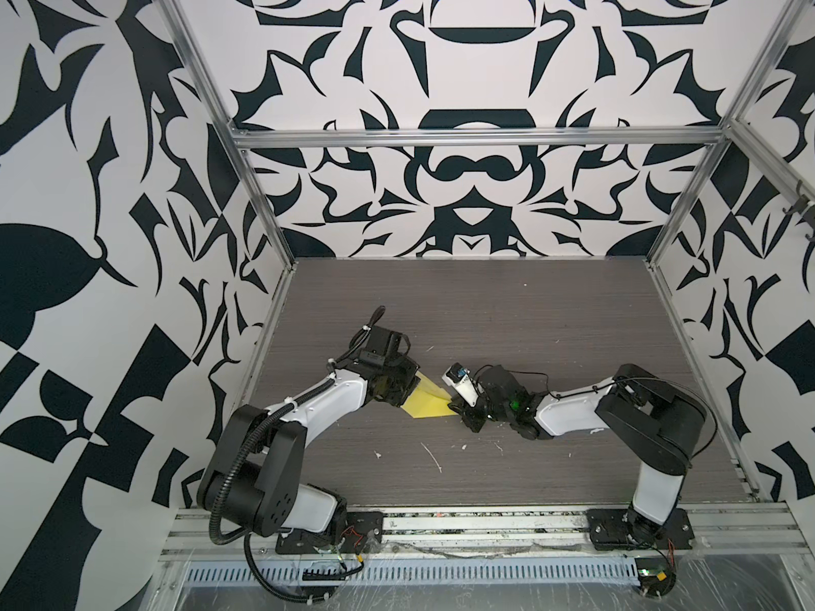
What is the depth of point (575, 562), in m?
0.726
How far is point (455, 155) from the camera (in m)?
1.024
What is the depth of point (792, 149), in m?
0.776
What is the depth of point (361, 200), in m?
1.125
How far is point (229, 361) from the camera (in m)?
0.981
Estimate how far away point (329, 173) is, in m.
1.051
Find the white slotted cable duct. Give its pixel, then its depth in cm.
(571, 571), 71.7 cm
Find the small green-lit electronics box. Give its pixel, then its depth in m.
(653, 573), 0.722 m
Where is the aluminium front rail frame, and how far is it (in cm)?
(765, 531), 77.6 cm
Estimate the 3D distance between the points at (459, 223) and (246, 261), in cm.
61.2
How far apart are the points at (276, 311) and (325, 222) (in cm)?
30.9
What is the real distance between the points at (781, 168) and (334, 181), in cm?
104.1
